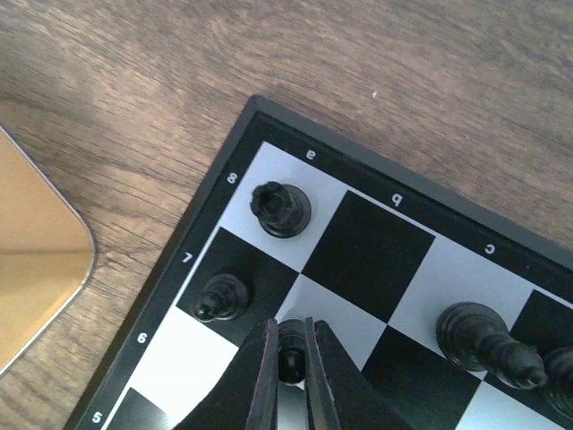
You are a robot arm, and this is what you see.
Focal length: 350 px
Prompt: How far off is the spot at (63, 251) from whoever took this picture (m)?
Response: 0.125

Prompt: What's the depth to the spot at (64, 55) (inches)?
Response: 6.1

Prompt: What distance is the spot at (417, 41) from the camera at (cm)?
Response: 13.3

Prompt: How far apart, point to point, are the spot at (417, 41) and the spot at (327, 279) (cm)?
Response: 9.7

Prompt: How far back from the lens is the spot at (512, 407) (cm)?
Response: 10.2

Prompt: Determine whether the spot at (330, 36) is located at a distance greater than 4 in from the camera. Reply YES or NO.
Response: YES

